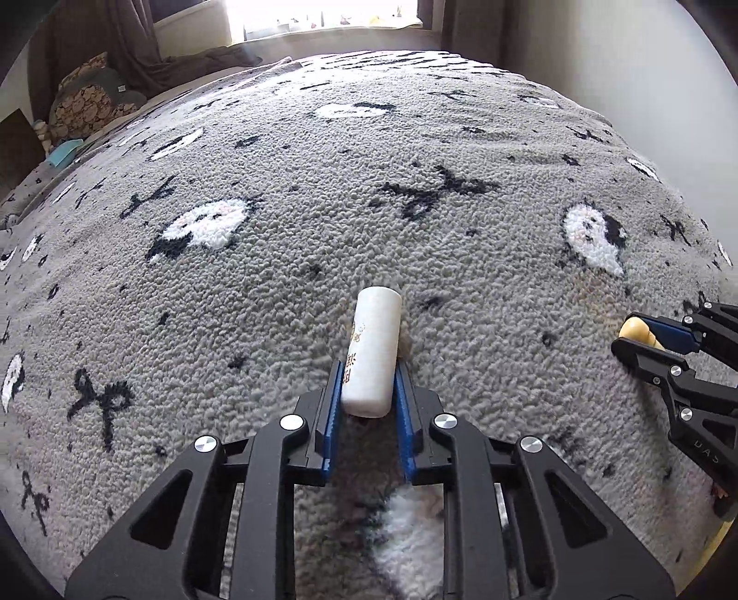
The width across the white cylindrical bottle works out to 0.02 m.
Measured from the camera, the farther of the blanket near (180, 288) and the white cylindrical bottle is the blanket.
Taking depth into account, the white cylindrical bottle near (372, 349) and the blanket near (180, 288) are 0.13 m apart.
